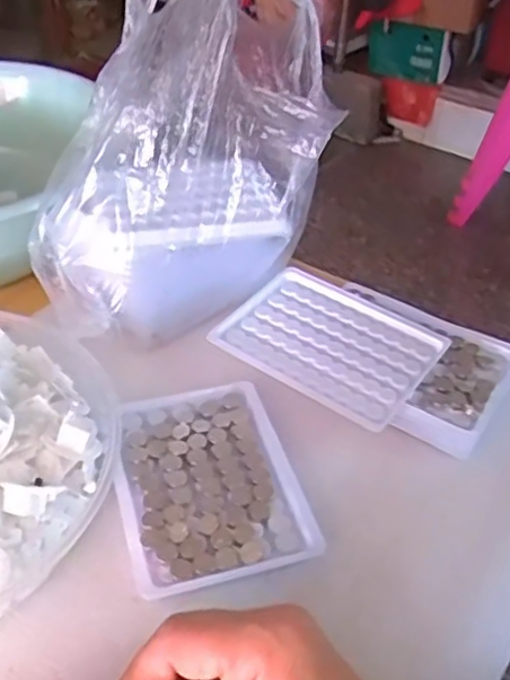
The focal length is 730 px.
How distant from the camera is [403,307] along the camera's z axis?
50.6cm

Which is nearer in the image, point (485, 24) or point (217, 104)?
point (217, 104)

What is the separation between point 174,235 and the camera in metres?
0.454

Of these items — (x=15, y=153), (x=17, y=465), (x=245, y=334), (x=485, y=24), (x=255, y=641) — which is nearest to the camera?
(x=255, y=641)

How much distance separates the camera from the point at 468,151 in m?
2.443

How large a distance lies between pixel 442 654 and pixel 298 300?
0.778 feet

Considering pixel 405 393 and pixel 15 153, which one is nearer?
pixel 405 393

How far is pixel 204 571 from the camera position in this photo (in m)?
0.363

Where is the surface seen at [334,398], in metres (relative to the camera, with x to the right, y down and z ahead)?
(0.048, 0.035, 0.439)

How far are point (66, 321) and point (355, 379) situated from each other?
19.4 cm

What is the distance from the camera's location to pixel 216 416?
0.438 m

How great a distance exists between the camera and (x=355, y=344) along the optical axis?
0.472 m

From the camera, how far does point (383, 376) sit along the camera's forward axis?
453 mm

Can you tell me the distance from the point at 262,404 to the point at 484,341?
158 mm

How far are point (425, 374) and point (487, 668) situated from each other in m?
0.169

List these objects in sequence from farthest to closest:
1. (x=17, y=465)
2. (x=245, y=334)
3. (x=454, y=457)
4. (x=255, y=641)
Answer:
(x=245, y=334), (x=454, y=457), (x=17, y=465), (x=255, y=641)

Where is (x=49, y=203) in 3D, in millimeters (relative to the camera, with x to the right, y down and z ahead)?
(-136, -90, 473)

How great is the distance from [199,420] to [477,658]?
19.2 centimetres

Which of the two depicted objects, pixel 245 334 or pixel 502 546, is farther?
pixel 245 334

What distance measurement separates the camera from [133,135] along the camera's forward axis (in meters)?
0.407

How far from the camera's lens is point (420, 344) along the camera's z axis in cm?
47.2

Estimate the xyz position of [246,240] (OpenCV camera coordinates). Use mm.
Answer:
(-6, -65, 473)

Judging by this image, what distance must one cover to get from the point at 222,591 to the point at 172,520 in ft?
0.149
